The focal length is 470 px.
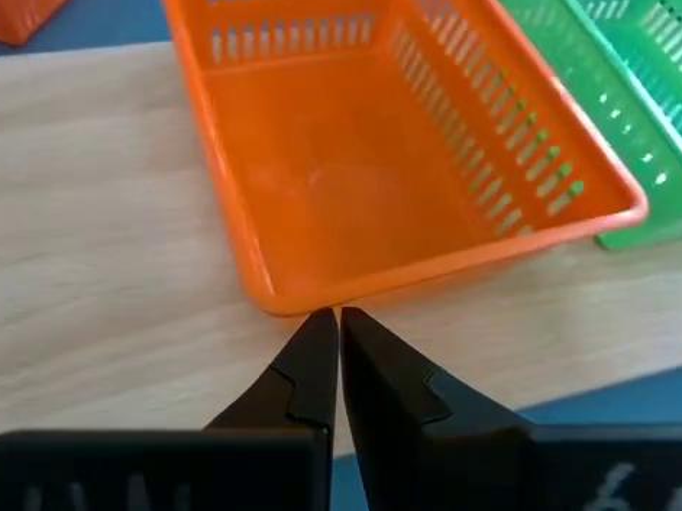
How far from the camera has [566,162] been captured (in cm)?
15.3

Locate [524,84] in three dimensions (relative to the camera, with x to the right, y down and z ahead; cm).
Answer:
(6.2, -5.8, 16.4)

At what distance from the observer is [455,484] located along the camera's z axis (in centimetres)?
4.9

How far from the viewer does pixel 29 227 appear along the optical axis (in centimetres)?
16.2

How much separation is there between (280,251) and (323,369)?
9.9 centimetres

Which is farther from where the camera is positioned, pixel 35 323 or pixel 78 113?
pixel 78 113

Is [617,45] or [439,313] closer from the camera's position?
[439,313]

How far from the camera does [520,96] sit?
6.57 inches

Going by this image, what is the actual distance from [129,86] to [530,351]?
0.193 metres

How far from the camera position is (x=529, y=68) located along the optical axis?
16.1cm

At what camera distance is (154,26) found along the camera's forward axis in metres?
0.281

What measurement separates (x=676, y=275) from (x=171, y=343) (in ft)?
0.625

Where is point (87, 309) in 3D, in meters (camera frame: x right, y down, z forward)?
(-0.085, 0.018, 0.151)

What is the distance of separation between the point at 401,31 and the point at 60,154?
0.157 metres

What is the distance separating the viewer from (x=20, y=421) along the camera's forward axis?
132 millimetres

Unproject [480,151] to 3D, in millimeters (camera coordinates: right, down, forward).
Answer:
(53, -40, 188)

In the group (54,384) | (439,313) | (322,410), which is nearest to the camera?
(322,410)

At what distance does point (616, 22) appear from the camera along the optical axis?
260 millimetres

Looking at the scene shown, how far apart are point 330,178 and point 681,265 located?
0.464ft

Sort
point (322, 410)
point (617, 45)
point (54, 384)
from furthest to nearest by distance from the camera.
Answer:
point (617, 45), point (54, 384), point (322, 410)

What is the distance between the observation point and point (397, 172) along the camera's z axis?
19.4 centimetres

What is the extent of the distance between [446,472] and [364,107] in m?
0.182

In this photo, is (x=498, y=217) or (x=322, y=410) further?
(x=498, y=217)
